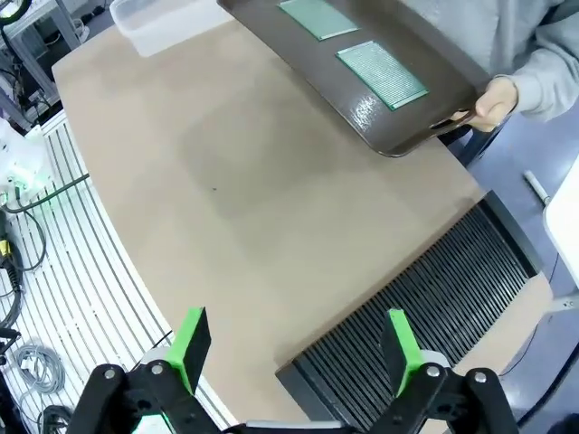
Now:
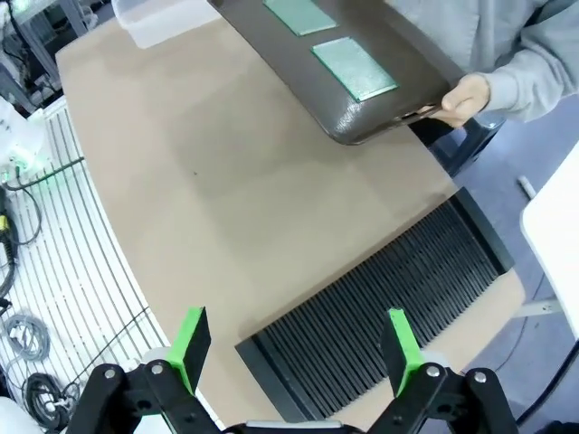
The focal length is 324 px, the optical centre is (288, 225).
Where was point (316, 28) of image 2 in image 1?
[337, 32]
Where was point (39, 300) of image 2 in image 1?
[49, 329]
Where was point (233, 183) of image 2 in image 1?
[258, 197]
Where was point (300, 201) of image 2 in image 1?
[330, 213]
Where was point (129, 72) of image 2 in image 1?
[134, 83]
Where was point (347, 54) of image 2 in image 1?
[373, 59]
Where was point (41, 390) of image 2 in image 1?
[58, 423]
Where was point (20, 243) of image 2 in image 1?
[25, 269]
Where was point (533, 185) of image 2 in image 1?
[539, 180]
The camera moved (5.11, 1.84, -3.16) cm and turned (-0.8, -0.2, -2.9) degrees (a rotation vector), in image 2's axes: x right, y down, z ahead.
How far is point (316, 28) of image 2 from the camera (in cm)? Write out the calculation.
In image 1: (337, 32)
Lens distortion: too large to triangulate
Depth ≈ 45.4 cm
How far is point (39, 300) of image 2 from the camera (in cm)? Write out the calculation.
In image 1: (49, 329)
Lens distortion: too large to triangulate
Depth ≈ 61.1 cm
